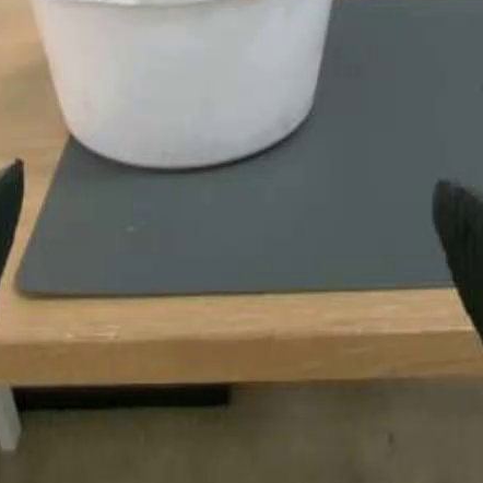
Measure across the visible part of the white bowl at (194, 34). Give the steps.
Actual span ≈ 18.2 cm
Edges: (45, 47), (327, 23)
Apparent span = √((327 − 45)² + (47 − 23)²) = 283 px
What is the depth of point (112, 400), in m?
1.22
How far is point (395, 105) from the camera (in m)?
0.40
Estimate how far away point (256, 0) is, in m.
0.29
